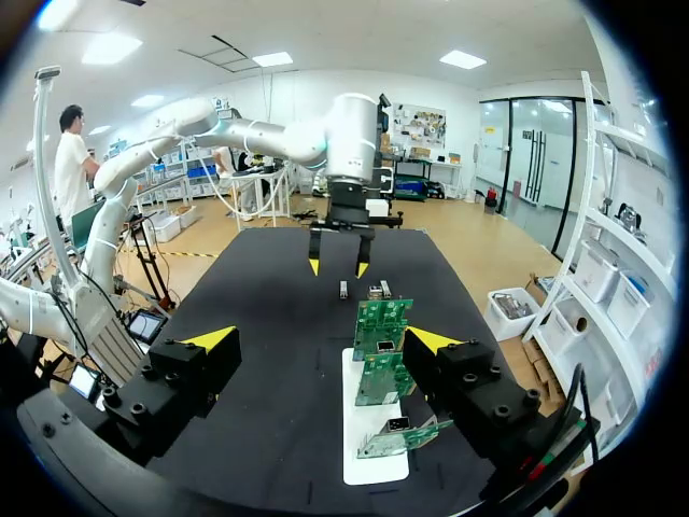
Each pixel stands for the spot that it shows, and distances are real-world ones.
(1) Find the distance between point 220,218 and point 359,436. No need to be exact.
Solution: 3.41 m
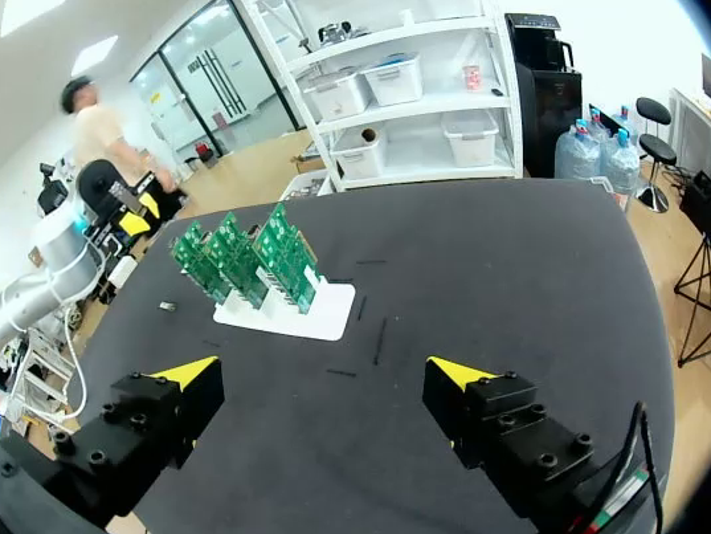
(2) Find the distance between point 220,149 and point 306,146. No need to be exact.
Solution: 1.94 m
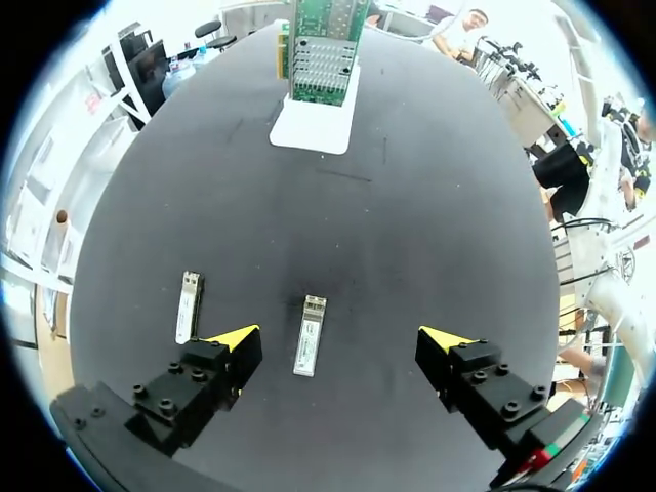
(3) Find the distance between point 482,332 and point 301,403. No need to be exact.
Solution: 0.17 m
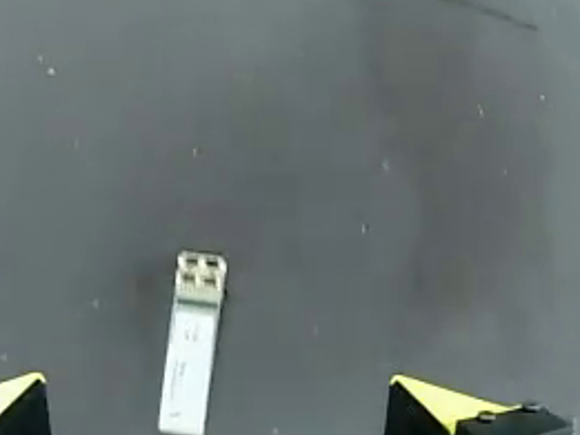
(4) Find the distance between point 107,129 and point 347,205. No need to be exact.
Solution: 0.08 m
